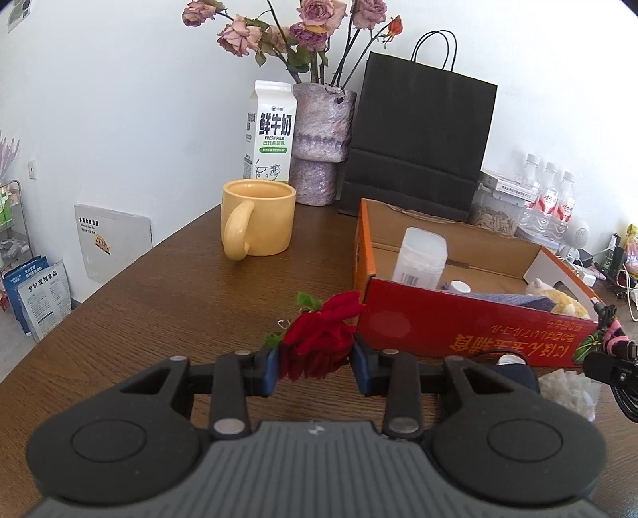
The yellow mug is roughly four inches across.
Of the red flower at pixel <315, 346> and the yellow mug, the one farther from the camera is the yellow mug.
The z-distance from the camera to the box at pixel <273, 103> is eighteen inches.
